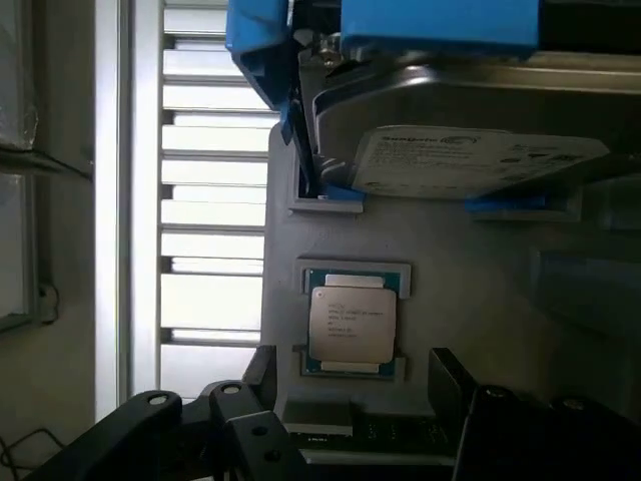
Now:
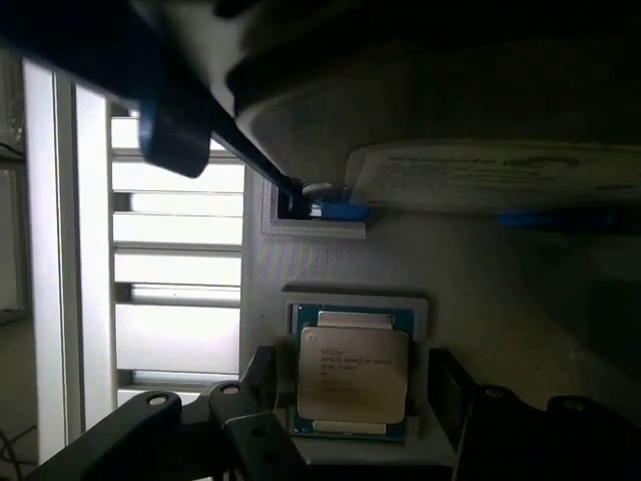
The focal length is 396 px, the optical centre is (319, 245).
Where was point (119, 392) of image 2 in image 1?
[162, 347]
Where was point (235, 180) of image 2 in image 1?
[260, 175]
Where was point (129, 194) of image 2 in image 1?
[173, 186]
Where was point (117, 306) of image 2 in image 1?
[162, 275]
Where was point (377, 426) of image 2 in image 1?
[371, 365]
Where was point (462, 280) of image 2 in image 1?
[437, 252]
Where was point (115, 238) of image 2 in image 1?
[162, 221]
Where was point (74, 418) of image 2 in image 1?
[124, 368]
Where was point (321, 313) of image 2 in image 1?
[327, 275]
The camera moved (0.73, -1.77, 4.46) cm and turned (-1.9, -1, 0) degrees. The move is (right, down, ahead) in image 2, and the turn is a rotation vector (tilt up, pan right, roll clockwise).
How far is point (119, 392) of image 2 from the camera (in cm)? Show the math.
Same point in image 1: (162, 347)
Lens distortion: small
With the camera's turn undone = (162, 347) rotated by (1.9, 1, 0) degrees = (171, 332)
Shift in y = 332 - 392 = -60 px
Pixels from centre = 332 - 245 = 87 px
Depth = (focal length × move down - pixels from centre × move ahead) / shift = (396 × (-1.77) - 87 × 4.46) / (-60) = (-700.92 - 388.02) / (-60) = -1088.94 / (-60) = 18.1 cm
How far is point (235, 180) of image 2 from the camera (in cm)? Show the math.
Same point in image 1: (260, 175)
Lens distortion: small
With the camera's turn undone = (260, 175) rotated by (1.9, 1, 0) degrees = (267, 162)
Shift in x = 267 - 235 = 32 px
Pixels from centre = 267 - 319 = -52 px
Depth = (focal length × move right - pixels from centre × move ahead) / shift = (396 × 0.73 - (-52) × 4.46) / 32 = (289.08 - (-231.92)) / 32 = 521 / 32 = 16.3 cm
